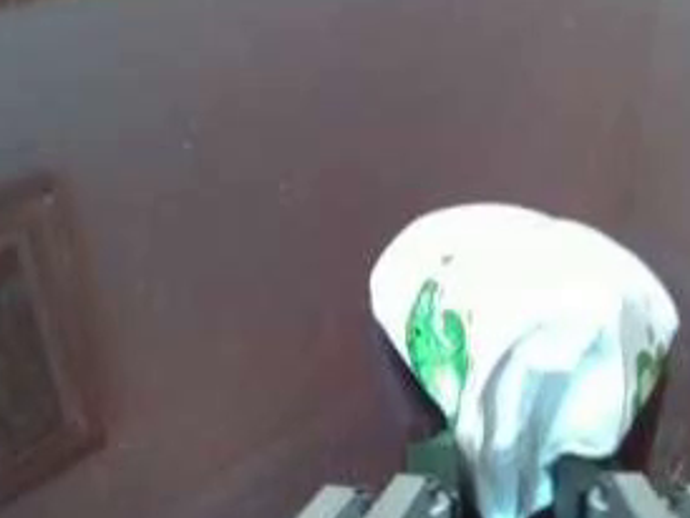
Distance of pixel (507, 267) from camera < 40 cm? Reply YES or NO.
YES.
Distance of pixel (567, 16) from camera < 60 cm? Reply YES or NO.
YES.
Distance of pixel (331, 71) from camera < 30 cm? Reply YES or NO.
NO.
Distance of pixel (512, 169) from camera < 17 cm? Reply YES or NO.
NO.
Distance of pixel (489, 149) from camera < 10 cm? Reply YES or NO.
NO.
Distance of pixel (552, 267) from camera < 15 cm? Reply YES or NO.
NO.
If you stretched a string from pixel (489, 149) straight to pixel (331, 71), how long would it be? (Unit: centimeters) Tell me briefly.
Pixel (489, 149) and pixel (331, 71) sit about 8.9 cm from each other.
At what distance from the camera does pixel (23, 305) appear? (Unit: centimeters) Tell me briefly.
Relative to the camera, pixel (23, 305) sits at a depth of 29.1 cm.
